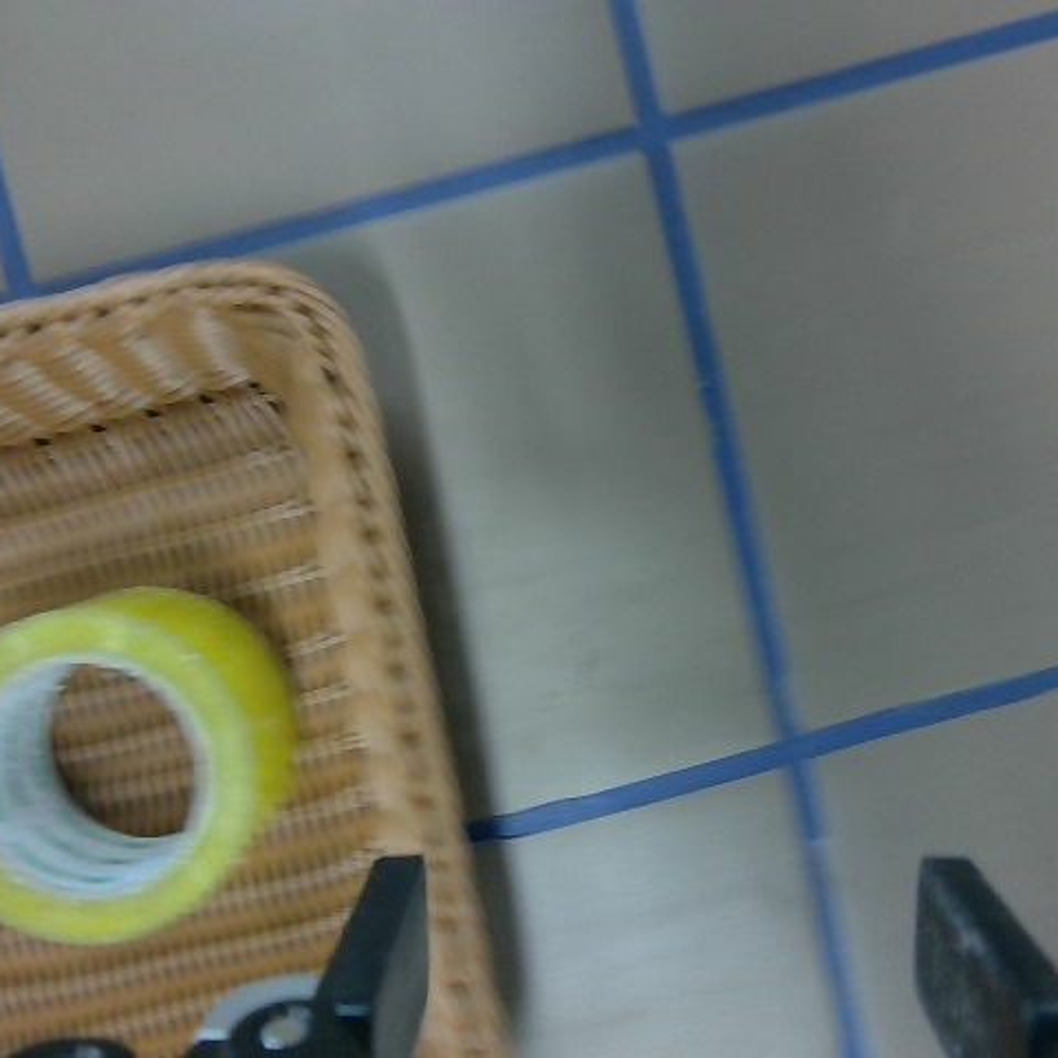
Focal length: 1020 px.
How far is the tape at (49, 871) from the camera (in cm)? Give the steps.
Actual span ~ 11.2 cm
Edges: (63, 609), (156, 929)
Span in pixels = sqrt((156 - 63)**2 + (929 - 609)**2) = 333 px
Distance = focal length * actual span / span in pixels = 1020 * 11.2 / 333 = 34.3 cm
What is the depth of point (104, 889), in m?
0.347
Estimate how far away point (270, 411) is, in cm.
38.6
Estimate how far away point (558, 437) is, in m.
0.403
